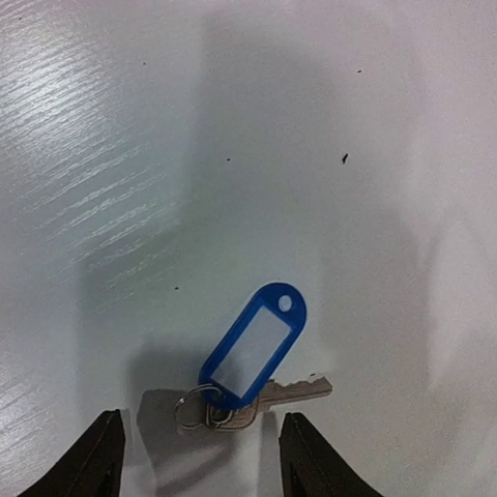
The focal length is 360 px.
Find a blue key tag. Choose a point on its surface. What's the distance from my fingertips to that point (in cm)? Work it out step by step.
Where the fingertips would meet: pixel (204, 429), depth ≈ 9.4 cm
Blue key tag: pixel (240, 364), depth ≈ 11.5 cm
Forward = object depth − fingertip depth = 11.5 − 9.4 = 2.1 cm
Right of the fingertips ≈ 1.2 cm
Down from the fingertips ≈ -1.3 cm
Total distance = √(forward² + right² + down²) = √(2.1² + 1.2² + (-1.3)²) = 2.7 cm
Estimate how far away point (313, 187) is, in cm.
12.4
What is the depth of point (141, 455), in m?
0.11
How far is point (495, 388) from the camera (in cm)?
17.2
